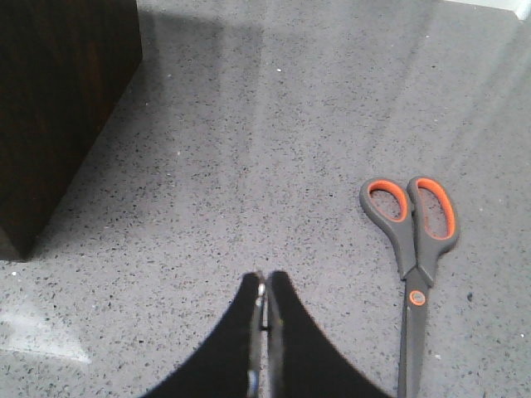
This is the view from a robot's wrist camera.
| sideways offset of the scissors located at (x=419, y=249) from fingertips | Right: 0.12 meters. |
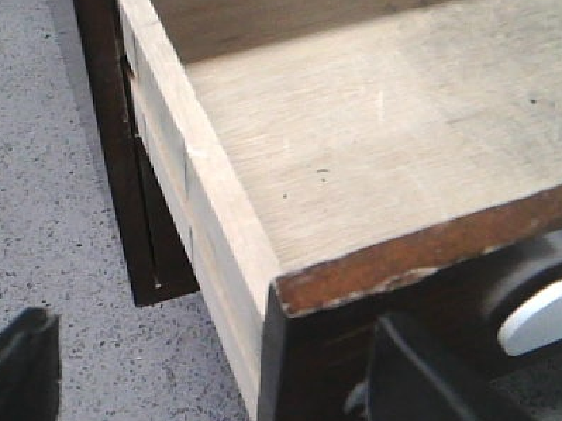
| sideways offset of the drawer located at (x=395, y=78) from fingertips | Right: 0.07 meters. |
